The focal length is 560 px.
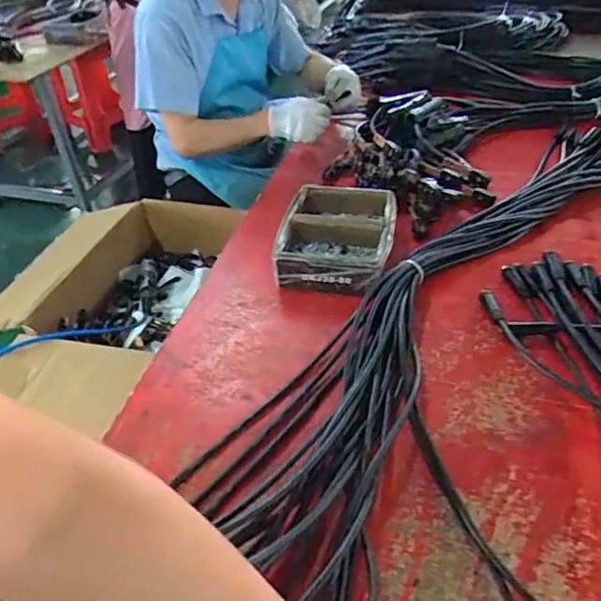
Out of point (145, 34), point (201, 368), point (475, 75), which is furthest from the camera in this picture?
point (475, 75)

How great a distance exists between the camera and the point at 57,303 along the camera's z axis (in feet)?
4.066

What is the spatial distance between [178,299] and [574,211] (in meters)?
0.872

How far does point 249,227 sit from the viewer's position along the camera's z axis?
1151 millimetres

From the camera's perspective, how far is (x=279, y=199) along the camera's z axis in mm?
1187

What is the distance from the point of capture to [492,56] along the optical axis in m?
1.592

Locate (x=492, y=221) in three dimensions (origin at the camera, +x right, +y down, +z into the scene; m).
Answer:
(0.351, -0.144, 1.025)

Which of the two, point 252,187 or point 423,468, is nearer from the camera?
point 423,468

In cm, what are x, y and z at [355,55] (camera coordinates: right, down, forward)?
(17.6, -78.6, 180.4)

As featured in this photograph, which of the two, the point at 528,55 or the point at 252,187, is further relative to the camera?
the point at 528,55

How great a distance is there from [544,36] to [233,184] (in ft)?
3.972

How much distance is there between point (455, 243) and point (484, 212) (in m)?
0.119

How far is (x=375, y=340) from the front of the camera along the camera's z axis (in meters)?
0.800

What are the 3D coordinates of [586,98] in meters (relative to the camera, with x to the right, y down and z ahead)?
(0.725, -0.511, 1.424)

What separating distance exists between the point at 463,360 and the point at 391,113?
73.7cm

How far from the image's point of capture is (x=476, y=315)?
86.7 centimetres

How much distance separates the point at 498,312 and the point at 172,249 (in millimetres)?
869

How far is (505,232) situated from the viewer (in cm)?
101.3

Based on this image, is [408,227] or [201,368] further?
[408,227]

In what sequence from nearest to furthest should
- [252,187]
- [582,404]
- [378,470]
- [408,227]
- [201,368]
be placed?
[378,470]
[582,404]
[201,368]
[408,227]
[252,187]

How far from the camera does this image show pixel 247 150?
1.490m

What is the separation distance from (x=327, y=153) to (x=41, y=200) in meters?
1.889

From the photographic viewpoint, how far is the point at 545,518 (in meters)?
0.615
